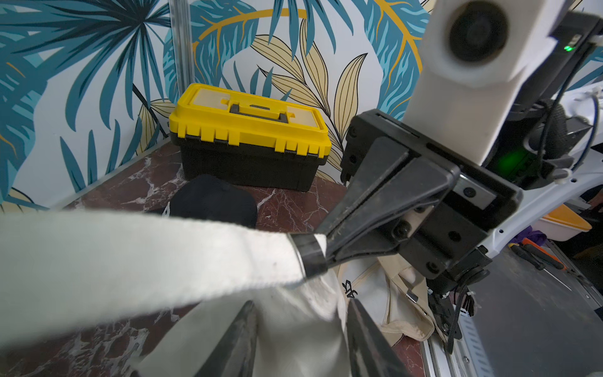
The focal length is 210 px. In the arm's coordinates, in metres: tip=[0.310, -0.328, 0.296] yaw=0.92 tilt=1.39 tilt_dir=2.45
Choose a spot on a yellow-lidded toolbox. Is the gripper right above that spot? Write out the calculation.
Yellow-lidded toolbox: at (254, 140)
Spot straight below the gripper: below the image
Offset right in the image ≈ -0.075 m
Offset up in the image ≈ 0.388 m
Image right, in the arm's axes = (cos(yaw), sin(yaw)) = (cos(0.92), sin(0.92)) = (0.606, 0.796)
Image up, in the arm's axes = (-sin(yaw), cos(yaw)) = (-0.796, 0.606)
Move = offset right × image right + offset up × image up = -0.075 × (0.606, 0.796) + 0.388 × (-0.796, 0.606) = (-0.354, 0.175) m
Goal = tip + move = (0.310, -0.328) + (-0.354, 0.175) = (-0.044, -0.153) m
Length of the move = √((-0.354)² + 0.175²) = 0.395 m
Lined up (within 0.02 m)? 0.395 ≥ 0.02, so no
